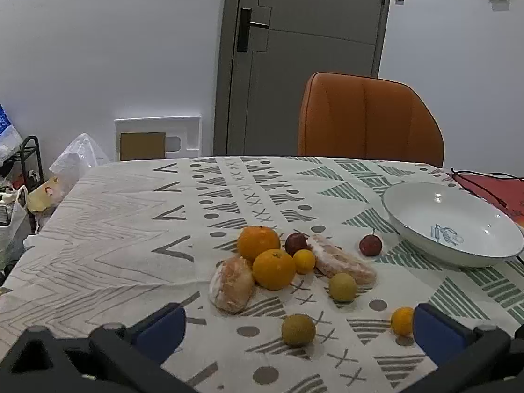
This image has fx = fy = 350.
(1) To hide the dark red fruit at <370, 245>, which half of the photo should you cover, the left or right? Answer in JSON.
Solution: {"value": "right"}
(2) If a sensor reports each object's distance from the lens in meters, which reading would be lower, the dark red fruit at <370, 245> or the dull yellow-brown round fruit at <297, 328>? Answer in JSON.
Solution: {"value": "the dull yellow-brown round fruit"}
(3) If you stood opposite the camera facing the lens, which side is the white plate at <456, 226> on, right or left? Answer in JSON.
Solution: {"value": "left"}
